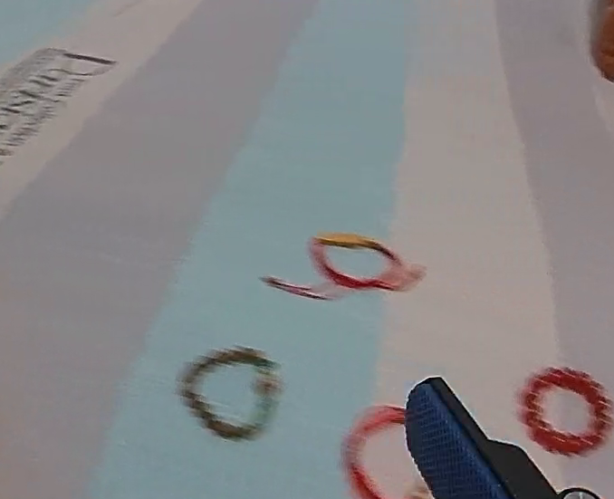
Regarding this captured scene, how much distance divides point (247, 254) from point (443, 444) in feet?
1.03

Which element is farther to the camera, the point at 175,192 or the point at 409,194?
the point at 409,194

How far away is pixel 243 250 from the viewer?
1.350 feet

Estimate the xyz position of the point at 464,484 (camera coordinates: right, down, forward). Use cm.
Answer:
(3.0, 4.2, 9.3)

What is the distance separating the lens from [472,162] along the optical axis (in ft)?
1.81

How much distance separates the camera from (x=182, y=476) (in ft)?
0.95

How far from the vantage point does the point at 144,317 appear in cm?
35.4

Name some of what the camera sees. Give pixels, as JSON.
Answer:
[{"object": "red bead bracelet", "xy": [566, 409]}, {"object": "red cord bracelet", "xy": [377, 462]}, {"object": "red-yellow cord bracelet", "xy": [354, 264]}, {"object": "dark green-brown bracelet", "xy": [232, 394]}]

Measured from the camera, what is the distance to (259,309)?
0.38 m

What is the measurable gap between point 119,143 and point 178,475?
30.6cm

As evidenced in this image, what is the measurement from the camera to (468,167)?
0.54 meters

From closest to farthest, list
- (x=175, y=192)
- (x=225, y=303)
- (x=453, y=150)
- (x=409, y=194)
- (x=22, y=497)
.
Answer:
1. (x=22, y=497)
2. (x=225, y=303)
3. (x=175, y=192)
4. (x=409, y=194)
5. (x=453, y=150)

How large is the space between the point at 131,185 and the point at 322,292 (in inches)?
7.10

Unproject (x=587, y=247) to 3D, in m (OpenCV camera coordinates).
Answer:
(0.275, 0.000, 0.494)

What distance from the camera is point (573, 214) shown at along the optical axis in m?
0.53

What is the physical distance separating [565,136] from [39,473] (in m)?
0.65

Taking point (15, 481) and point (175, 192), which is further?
point (175, 192)

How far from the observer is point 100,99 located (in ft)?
1.71
